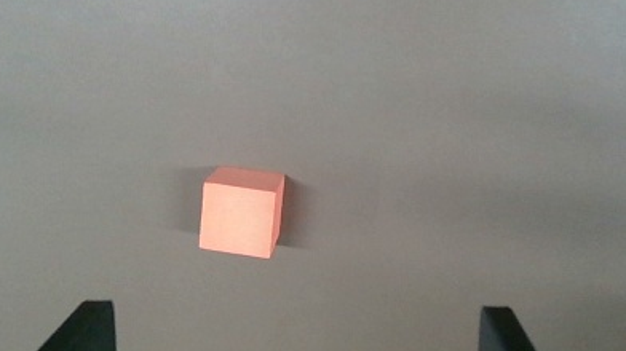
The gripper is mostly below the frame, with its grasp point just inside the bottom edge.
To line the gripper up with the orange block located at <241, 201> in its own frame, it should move 7.1 centimeters left and 5.2 centimeters down.
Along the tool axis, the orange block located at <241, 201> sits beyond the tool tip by 35.6 centimeters.
